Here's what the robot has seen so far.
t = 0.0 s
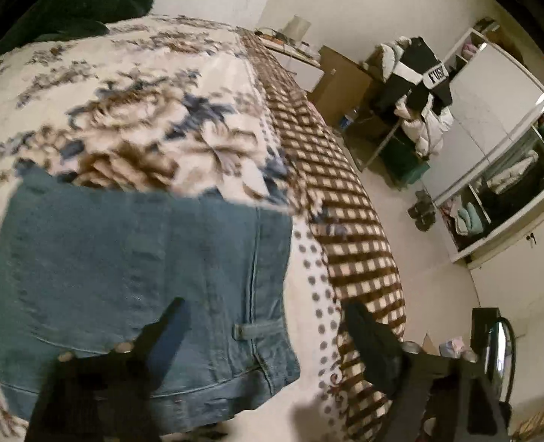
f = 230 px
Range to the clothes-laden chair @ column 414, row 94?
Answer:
1116 millimeters
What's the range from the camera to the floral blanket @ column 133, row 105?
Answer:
314 millimeters
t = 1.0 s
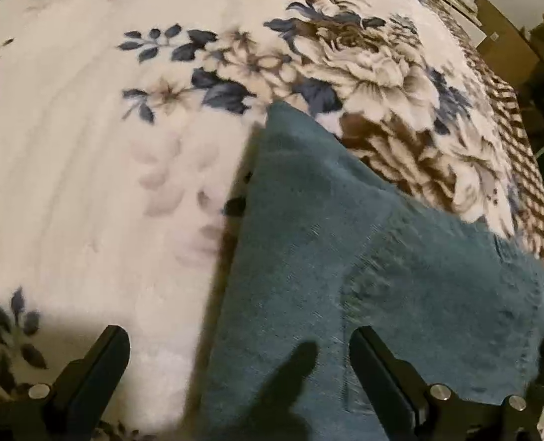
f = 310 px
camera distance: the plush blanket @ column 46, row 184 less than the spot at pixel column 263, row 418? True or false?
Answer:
False
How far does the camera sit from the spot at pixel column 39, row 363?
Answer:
126 millimeters
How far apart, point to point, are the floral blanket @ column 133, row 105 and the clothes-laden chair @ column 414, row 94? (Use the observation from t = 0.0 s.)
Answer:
1544 millimeters
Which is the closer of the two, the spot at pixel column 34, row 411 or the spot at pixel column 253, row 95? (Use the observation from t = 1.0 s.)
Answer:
The spot at pixel column 34, row 411
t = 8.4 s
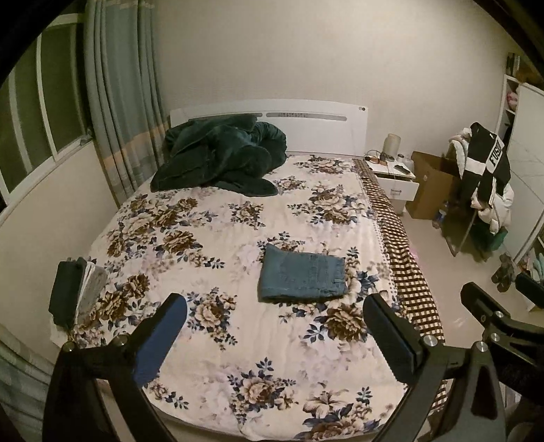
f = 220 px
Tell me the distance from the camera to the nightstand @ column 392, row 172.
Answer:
1622 millimeters
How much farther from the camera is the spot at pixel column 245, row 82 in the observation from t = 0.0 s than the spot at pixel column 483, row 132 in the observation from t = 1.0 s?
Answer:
174 millimeters
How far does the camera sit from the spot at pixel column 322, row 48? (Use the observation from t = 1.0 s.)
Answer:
288 millimeters
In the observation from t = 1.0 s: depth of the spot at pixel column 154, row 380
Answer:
148 millimeters
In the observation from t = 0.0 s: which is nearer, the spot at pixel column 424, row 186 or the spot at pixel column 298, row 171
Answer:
The spot at pixel column 298, row 171
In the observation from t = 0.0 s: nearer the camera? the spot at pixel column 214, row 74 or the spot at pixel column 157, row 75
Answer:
The spot at pixel column 157, row 75
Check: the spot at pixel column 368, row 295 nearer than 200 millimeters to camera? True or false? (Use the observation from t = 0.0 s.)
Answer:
False
